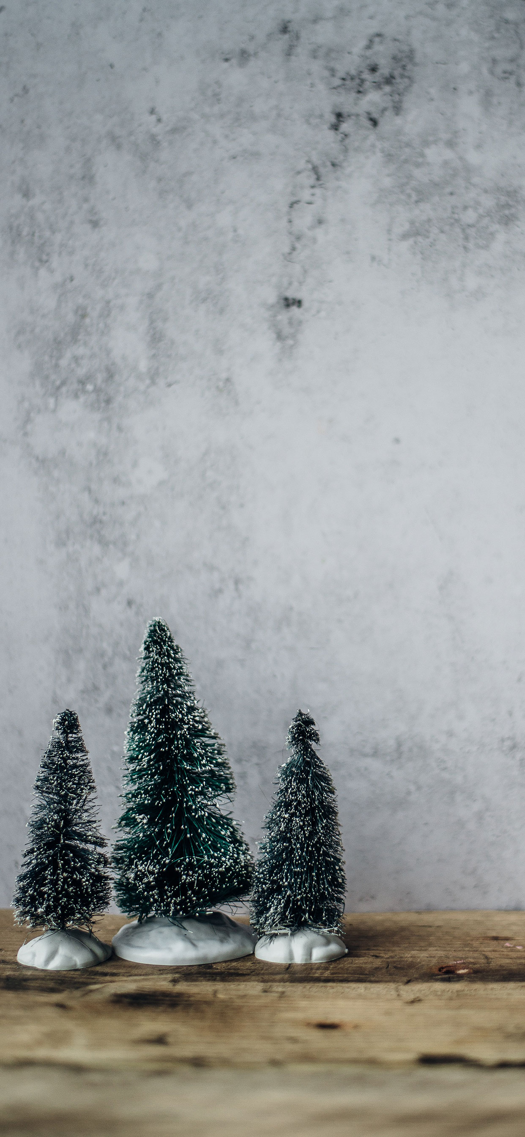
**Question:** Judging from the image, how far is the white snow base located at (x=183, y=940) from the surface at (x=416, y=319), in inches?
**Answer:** Close to 12.7 inches.

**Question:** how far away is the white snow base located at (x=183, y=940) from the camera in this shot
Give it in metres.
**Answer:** 0.399 metres or so.

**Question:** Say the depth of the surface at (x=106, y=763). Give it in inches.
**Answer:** Estimated at 19.7 inches.

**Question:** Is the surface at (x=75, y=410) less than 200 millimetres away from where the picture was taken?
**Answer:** No

